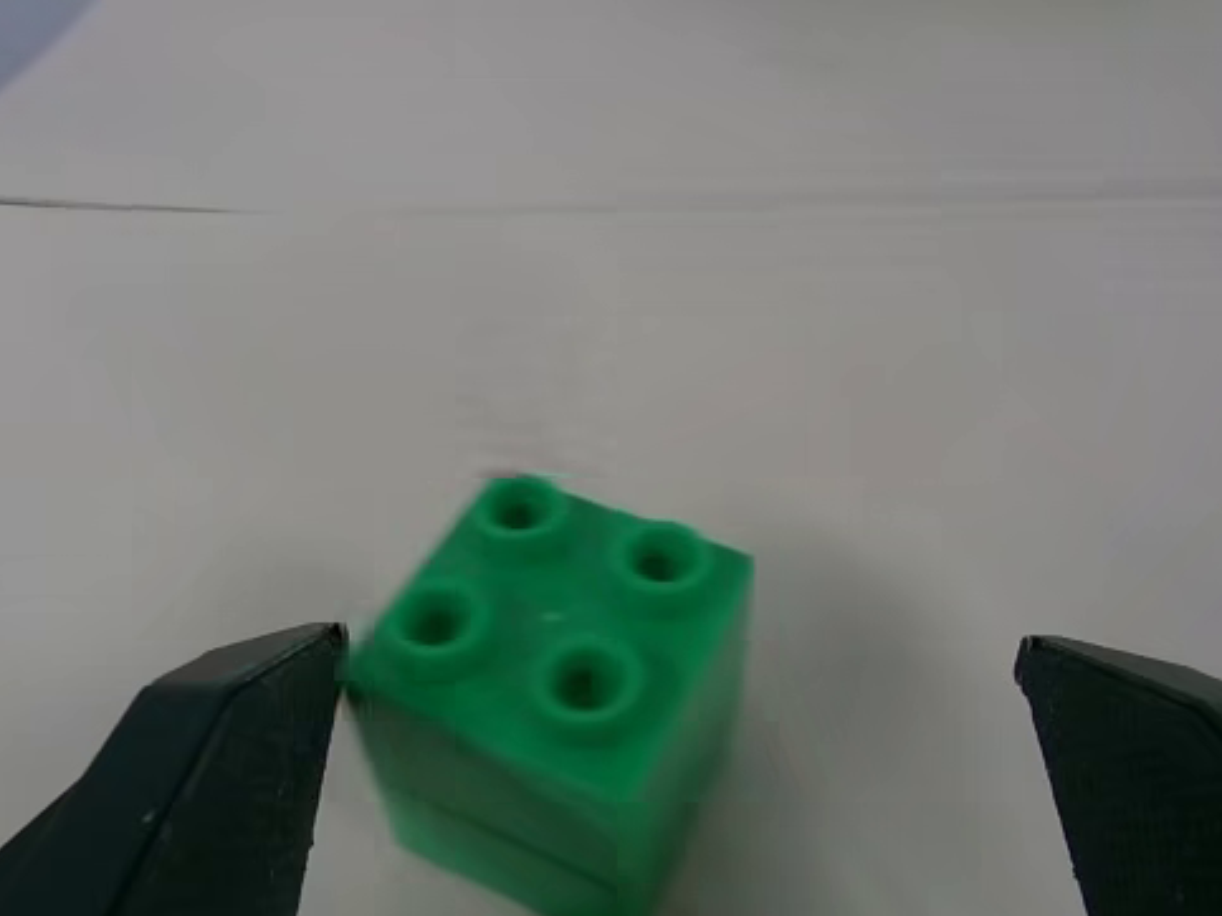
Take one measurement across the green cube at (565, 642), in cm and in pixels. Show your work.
Real span ~ 4.7 cm
Edge pixels: (460, 872), (625, 513)
Apparent span = sqrt((625 - 460)**2 + (872 - 513)**2) = 395 px
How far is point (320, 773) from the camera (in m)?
0.096
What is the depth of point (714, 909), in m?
0.118
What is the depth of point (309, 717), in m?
0.093
